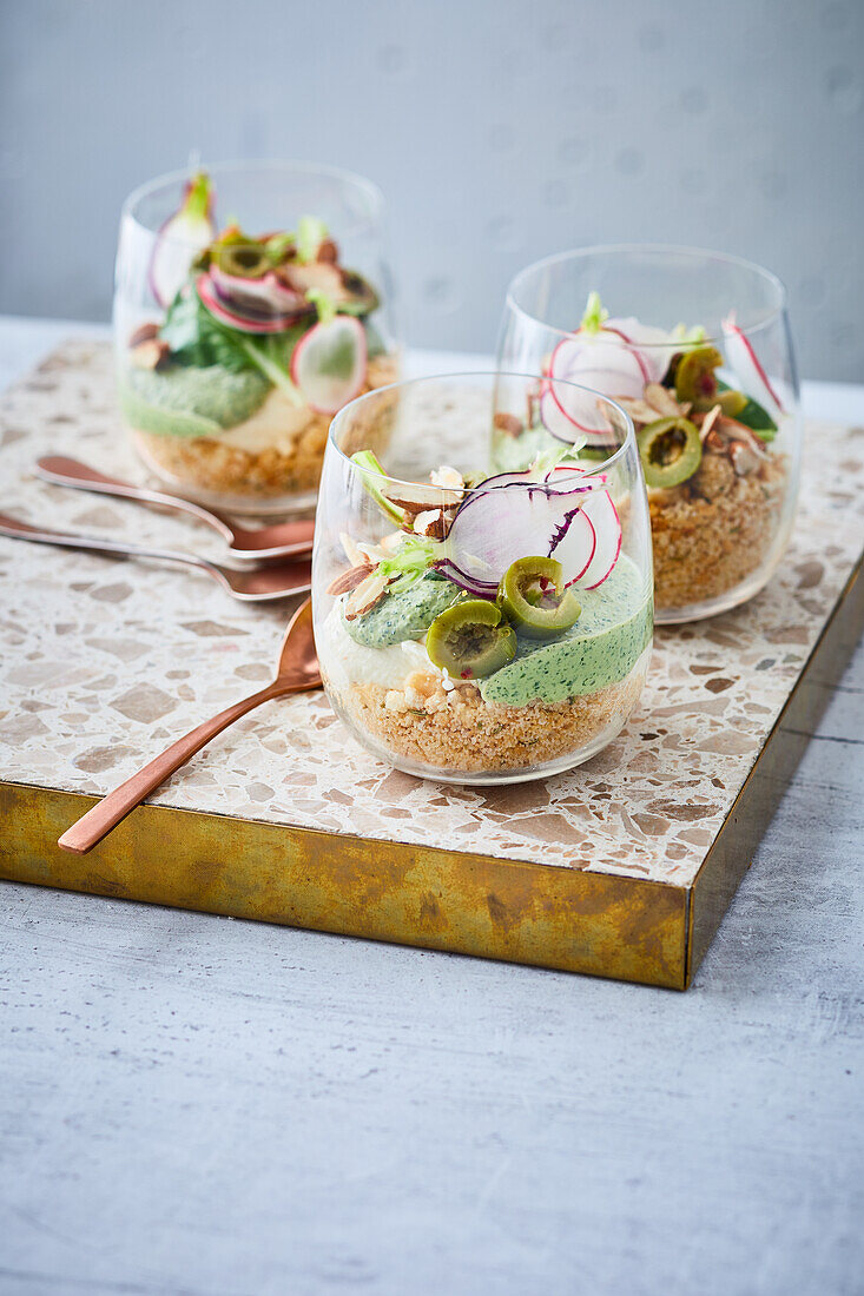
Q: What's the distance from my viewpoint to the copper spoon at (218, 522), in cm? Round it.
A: Depth: 70 centimetres.
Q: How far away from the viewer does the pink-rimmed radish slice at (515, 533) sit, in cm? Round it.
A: Its depth is about 53 centimetres.
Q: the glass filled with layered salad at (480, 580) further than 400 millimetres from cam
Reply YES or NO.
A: YES
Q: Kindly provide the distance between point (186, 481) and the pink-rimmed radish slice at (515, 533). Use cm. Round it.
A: About 22 centimetres apart.
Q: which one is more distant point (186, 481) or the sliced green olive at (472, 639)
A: Point (186, 481) is the more distant one.
